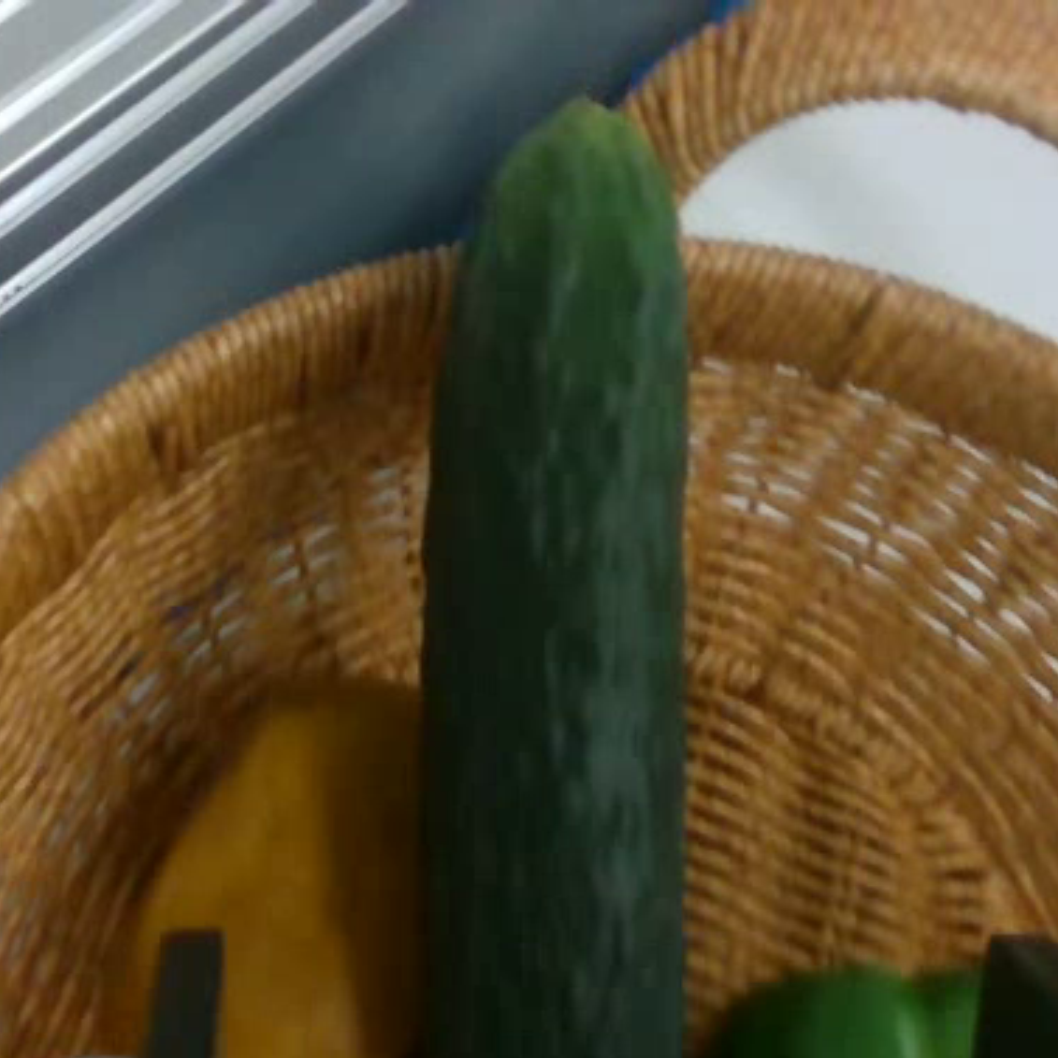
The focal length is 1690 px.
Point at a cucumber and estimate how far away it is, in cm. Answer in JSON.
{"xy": [557, 461], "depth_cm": 23.9}
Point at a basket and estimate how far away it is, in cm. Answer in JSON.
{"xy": [949, 531], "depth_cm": 31.4}
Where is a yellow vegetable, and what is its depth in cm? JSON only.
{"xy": [296, 857], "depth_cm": 26.6}
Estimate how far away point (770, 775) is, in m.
0.330
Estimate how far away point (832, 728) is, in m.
0.333
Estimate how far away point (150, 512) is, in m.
0.294
